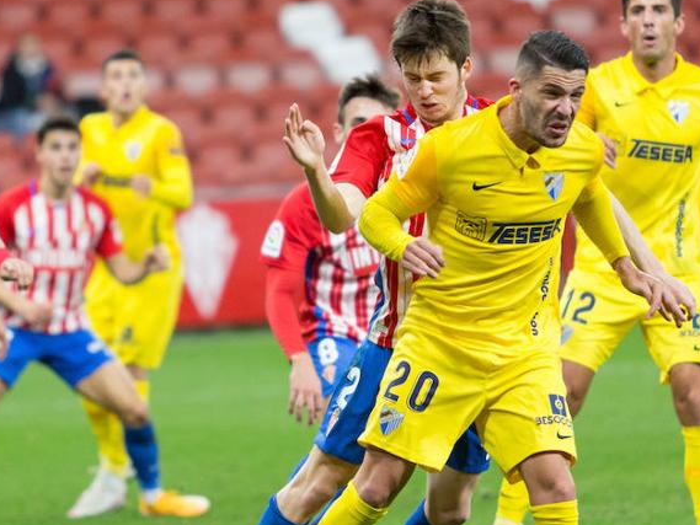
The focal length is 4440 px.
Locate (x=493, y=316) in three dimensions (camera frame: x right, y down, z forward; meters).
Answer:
(0.42, 0.16, 12.90)

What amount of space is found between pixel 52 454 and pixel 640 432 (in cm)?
401

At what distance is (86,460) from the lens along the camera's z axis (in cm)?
2853

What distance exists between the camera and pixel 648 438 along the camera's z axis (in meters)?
27.4

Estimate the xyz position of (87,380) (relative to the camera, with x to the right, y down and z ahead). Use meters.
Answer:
(-1.35, 0.61, 22.90)

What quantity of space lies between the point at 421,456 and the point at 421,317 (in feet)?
1.66

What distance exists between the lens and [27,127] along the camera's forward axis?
47058 mm

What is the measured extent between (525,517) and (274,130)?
29929mm

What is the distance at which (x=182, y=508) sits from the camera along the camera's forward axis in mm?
23386

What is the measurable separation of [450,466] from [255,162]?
120 feet

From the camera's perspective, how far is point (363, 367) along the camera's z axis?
13.4 m

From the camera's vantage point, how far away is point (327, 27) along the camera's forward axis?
5478 cm

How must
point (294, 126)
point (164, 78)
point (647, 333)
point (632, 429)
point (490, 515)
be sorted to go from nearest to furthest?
point (294, 126), point (647, 333), point (490, 515), point (632, 429), point (164, 78)

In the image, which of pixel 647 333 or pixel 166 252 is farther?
pixel 166 252

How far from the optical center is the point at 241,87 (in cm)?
5272

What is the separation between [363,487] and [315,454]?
509mm

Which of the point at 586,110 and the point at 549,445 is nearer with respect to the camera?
the point at 549,445

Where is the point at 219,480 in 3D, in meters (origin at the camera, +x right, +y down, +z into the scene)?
(-0.76, 1.27, 25.83)

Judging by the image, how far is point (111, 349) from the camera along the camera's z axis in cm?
2465

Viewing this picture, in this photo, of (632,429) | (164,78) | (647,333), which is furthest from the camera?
(164,78)

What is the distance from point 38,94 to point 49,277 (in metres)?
22.9

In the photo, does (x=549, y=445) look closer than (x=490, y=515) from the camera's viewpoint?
Yes

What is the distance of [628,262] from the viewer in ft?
44.2
